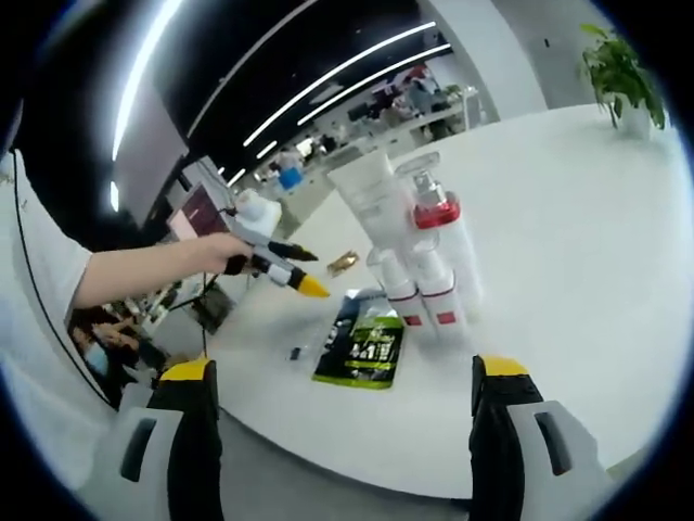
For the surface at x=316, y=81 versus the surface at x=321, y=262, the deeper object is the surface at x=316, y=81.
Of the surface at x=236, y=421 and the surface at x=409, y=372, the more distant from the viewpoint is the surface at x=236, y=421.
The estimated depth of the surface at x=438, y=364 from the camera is twenty centimetres.
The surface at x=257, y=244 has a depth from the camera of thirty-four centimetres.
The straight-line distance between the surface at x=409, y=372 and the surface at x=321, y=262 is thirty-seven centimetres.
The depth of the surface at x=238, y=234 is thirty-two centimetres.
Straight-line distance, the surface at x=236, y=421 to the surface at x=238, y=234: twenty-nine centimetres.
